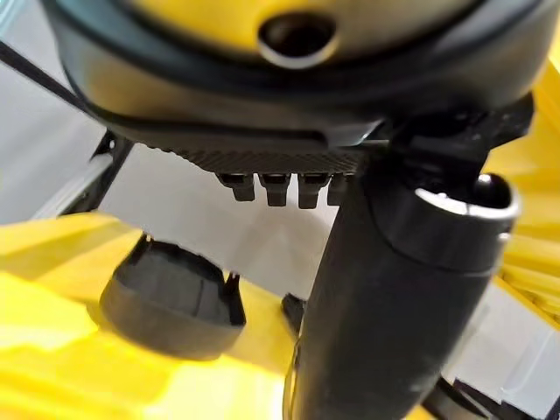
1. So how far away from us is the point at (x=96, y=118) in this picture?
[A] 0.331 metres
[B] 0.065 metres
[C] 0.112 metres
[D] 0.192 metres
[B]
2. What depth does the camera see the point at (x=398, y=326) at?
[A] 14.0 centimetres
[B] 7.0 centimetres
[B]
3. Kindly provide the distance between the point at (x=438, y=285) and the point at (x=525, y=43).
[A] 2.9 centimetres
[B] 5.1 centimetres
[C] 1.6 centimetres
[B]
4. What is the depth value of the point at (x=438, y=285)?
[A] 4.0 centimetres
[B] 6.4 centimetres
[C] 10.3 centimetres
[B]
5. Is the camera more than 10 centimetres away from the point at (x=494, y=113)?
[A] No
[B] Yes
[A]
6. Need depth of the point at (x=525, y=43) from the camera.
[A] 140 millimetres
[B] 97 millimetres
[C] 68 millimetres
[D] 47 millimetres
[D]
